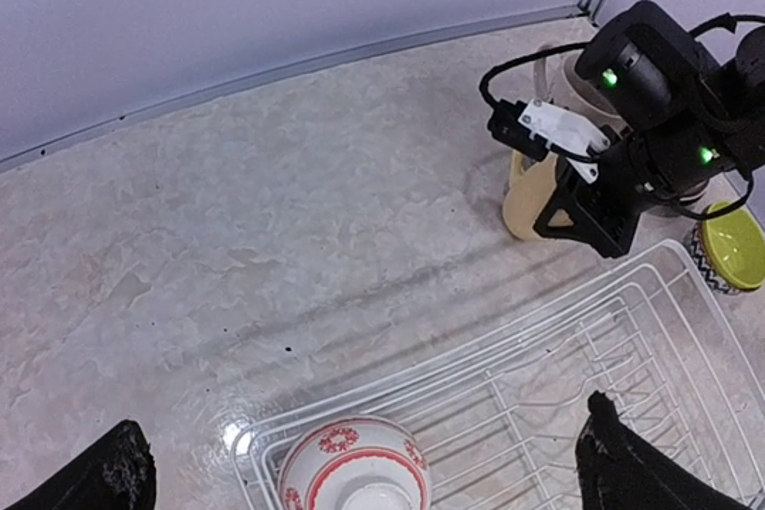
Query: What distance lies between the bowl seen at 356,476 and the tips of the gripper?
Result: about 22.7cm
